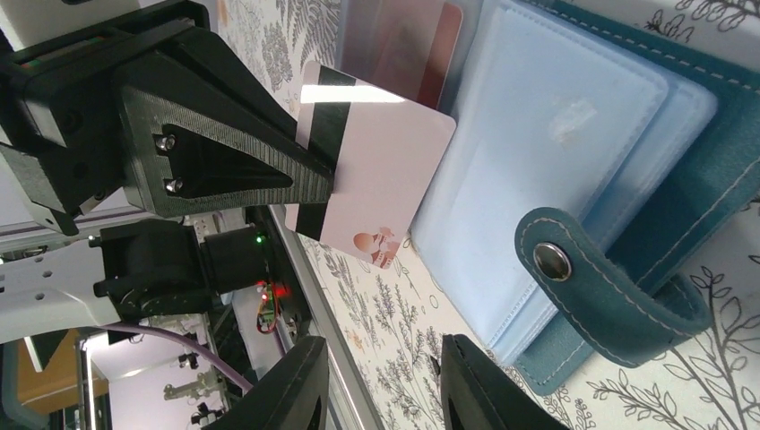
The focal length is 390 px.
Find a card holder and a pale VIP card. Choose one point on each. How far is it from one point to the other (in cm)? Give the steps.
Card holder: at (652, 313), depth ~ 7.4 cm
Pale VIP card: at (375, 134), depth ~ 13.7 cm
Offset in the image plane ~ 7.3 cm
Depth offset = 13.7 - 7.4 = 6.3 cm
Straight-line distance = sqrt(offset in the image plane**2 + depth offset**2) = sqrt(7.3**2 + 6.3**2) = 9.6 cm
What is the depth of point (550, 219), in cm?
8.4
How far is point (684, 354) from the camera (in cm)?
9.1
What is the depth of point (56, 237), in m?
0.64
